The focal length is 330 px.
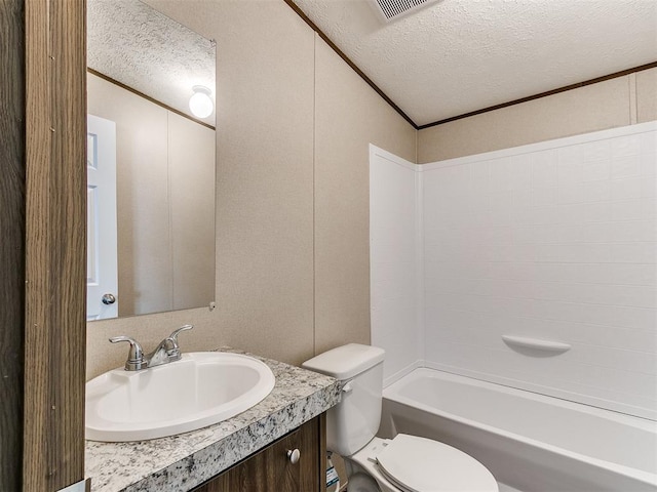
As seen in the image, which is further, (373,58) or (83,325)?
(373,58)

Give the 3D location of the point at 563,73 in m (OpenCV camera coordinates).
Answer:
(1.43, -1.06, 2.04)

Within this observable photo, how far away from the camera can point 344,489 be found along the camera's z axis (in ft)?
5.79

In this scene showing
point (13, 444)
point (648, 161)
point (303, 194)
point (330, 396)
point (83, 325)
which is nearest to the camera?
point (13, 444)

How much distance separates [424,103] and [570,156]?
1004 mm

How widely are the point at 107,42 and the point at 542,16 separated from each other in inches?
72.1

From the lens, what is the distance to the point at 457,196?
8.38 ft

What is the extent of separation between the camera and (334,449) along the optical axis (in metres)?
1.46

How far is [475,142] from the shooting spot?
8.23 feet

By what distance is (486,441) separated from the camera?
1730 mm

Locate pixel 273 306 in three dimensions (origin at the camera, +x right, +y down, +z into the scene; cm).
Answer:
(-23, 26, 142)

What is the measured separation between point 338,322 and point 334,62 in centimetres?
142

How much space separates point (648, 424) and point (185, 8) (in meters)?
2.92

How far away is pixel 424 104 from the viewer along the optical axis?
7.96 ft

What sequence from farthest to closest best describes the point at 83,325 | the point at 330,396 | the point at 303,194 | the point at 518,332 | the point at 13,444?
the point at 518,332 → the point at 303,194 → the point at 330,396 → the point at 83,325 → the point at 13,444

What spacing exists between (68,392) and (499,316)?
2.51m

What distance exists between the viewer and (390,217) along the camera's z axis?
236 centimetres

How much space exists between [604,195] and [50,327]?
8.52ft

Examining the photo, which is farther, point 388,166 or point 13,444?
point 388,166

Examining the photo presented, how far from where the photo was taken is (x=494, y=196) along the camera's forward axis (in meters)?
2.39

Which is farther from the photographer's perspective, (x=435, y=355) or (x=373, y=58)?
(x=435, y=355)

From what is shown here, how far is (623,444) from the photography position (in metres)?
1.81

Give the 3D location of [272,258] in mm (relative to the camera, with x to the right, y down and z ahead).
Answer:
(-238, 55, 1419)
